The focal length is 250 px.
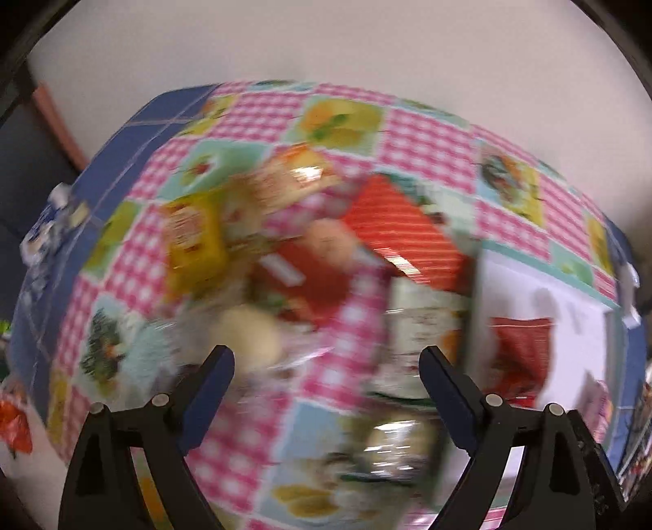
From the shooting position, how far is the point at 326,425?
167mm

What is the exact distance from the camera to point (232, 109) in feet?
1.038

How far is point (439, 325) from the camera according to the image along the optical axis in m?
0.176

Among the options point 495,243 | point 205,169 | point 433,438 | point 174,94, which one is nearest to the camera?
point 433,438

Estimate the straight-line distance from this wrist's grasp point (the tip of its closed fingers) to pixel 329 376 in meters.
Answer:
0.065

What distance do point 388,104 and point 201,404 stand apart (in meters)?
0.398

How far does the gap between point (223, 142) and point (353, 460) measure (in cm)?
38.6

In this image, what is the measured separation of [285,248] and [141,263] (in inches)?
6.64

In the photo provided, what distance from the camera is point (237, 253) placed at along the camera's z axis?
0.723 ft

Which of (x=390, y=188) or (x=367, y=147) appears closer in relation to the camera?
(x=390, y=188)

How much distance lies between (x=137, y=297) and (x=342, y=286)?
206 millimetres

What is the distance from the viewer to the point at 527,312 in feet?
0.630

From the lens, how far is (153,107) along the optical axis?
0.369 meters

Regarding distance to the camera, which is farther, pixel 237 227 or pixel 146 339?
pixel 237 227

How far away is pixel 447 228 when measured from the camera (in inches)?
9.06

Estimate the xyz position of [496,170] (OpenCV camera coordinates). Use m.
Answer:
(0.233, -0.149, 0.257)

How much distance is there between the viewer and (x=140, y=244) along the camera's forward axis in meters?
0.227

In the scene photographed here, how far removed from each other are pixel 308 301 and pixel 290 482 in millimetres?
148

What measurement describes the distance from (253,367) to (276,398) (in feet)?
0.151

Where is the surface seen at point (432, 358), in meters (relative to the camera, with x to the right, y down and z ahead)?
(0.045, 0.033, 0.094)

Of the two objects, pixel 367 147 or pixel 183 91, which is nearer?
pixel 367 147

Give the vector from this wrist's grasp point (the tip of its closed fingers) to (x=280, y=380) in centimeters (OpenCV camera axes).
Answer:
(-3.4, 4.3, 5.0)

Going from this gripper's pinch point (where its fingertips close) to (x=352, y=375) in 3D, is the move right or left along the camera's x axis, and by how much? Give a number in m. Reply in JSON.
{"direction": "right", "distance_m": 0.022}

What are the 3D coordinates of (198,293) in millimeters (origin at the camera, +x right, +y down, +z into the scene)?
(-114, 12, 206)

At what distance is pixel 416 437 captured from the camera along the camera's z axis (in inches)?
5.64

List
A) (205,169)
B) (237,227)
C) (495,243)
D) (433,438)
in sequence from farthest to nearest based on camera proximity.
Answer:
(205,169), (237,227), (495,243), (433,438)

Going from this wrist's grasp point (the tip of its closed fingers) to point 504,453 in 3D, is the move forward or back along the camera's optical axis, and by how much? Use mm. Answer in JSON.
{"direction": "back", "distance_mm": 89}
